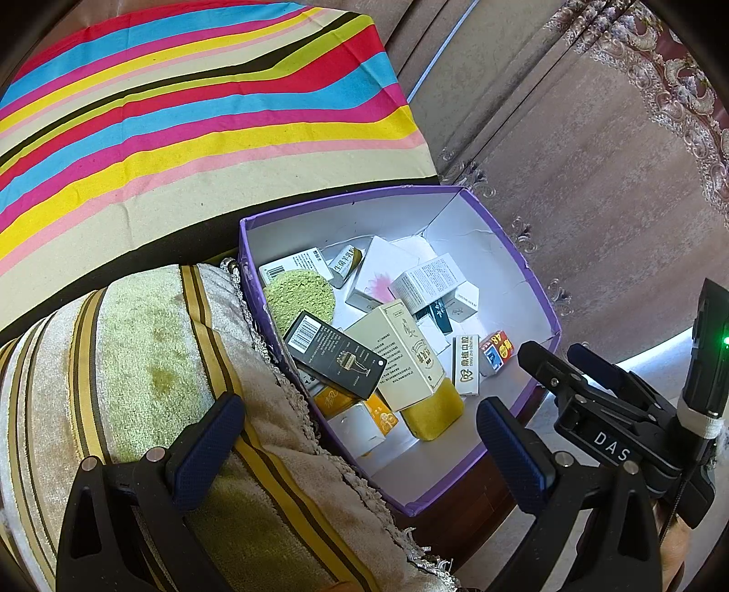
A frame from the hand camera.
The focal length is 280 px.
- Which is nearer to the camera, would you say: the spot at pixel (403, 410) or the spot at pixel (538, 485)?
A) the spot at pixel (403, 410)
B) the spot at pixel (538, 485)
- B)
- Tell me by how much the spot at pixel (289, 268) is farther from the camera than the spot at pixel (354, 503).
A) 7.0 centimetres
B) 16.2 centimetres
C) 10.6 centimetres
- B)
- Can you tell how far the spot at pixel (166, 355) is from the camera?
A) 40.8 centimetres
B) 19.7 centimetres
C) 9.6 centimetres
D) 84.3 centimetres
- C)
- Please tell me the depth of the spot at pixel (149, 198) as seen from the camera.
A) 58.4 centimetres
B) 30.9 centimetres
C) 110.4 centimetres
D) 16.3 centimetres
- D)
- From this vantage point, how far off is the spot at pixel (495, 168)?
A) 75.8 centimetres
B) 116.9 centimetres
- A)
